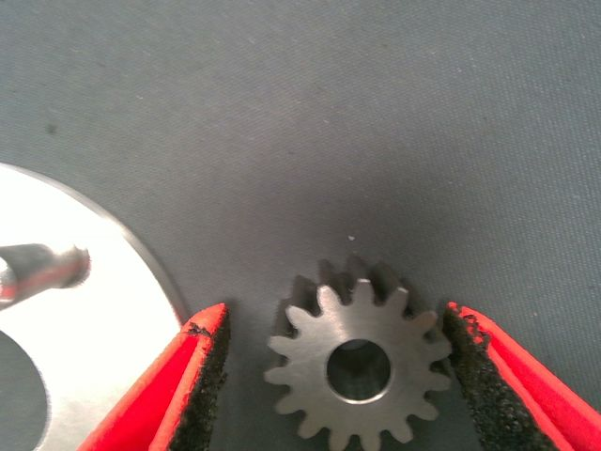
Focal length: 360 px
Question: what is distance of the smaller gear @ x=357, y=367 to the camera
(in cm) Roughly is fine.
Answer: ~10 cm.

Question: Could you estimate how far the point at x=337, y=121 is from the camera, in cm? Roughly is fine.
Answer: ~10 cm.

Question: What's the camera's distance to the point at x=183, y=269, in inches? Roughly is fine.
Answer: ~4 in.

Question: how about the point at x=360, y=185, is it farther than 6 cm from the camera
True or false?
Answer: True.

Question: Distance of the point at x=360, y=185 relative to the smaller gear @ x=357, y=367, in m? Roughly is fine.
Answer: ~0.05 m.

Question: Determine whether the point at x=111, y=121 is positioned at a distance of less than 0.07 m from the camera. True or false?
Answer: False.

